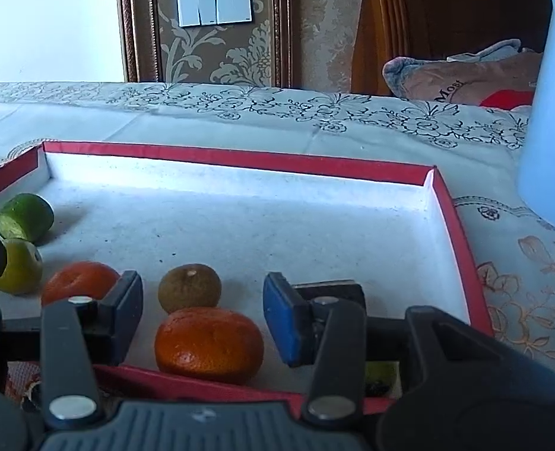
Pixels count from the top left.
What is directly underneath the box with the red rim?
A patterned tablecloth
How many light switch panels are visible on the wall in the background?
One panel
Which is nearer to the camera, would you say: the surface at (270,259) or the surface at (332,73)?
surface at (270,259)
From where this photo was taken, how far away is the surface at (362,153) (centimetres)? Leave out the unit.
40.7
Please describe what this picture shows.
The picture shows a white box with a red rim on a patterned tablecloth, holding several round fruit-like items and a dark object, with black gripper parts in the foreground.
Give me the range from the camera to the red tray @ (450,206). Measure in centimetres. Leave out the unit.
25.7
Depth to the surface at (428,184), please. Measure in centimetres. Leave out the unit.
30.1
